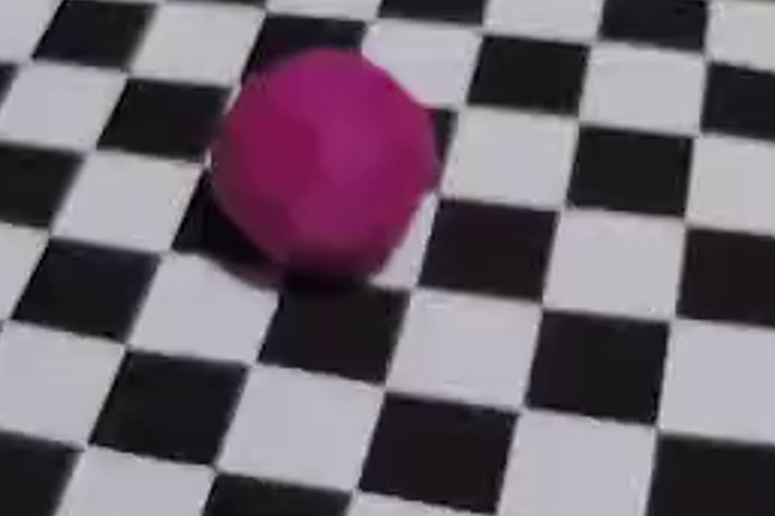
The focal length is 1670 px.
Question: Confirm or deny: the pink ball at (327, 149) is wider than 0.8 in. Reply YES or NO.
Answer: YES

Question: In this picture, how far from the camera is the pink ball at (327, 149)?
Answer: The camera is 0.236 m from the pink ball at (327, 149).

